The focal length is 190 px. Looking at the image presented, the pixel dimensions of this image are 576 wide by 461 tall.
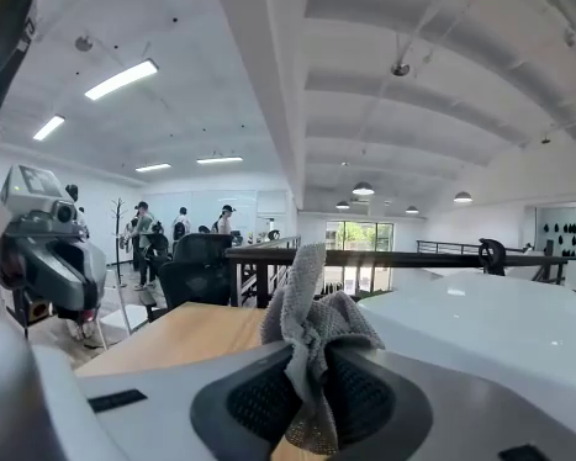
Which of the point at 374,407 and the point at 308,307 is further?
the point at 308,307

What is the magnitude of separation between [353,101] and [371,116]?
566 millimetres

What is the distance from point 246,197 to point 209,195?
48.02 inches

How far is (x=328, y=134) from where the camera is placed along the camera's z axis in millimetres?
4256

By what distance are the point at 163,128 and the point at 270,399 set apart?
5984 mm

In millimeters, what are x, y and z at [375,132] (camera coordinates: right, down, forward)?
(1954, -2342, 3838)

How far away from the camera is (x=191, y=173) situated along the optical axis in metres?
5.821

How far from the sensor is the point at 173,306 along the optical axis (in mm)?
904

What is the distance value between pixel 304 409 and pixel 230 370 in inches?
2.29

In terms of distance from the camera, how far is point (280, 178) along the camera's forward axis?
5572 millimetres

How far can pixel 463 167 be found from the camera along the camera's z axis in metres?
4.017

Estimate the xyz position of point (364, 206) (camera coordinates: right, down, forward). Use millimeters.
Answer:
(2622, -875, 6127)

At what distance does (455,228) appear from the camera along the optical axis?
460.1 cm

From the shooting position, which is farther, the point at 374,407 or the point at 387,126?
the point at 387,126

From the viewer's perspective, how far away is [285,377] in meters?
0.073

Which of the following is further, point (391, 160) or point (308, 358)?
point (391, 160)

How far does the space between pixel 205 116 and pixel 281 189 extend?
2.780 meters

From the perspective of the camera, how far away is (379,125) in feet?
11.730

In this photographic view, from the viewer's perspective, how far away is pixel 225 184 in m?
5.783

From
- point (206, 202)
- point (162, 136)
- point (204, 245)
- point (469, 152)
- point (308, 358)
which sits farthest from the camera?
point (206, 202)

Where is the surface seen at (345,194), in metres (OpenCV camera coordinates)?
(1.987, -1.298, 6.279)

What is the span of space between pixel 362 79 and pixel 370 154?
2333 mm

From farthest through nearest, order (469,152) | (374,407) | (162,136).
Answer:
(162,136)
(469,152)
(374,407)
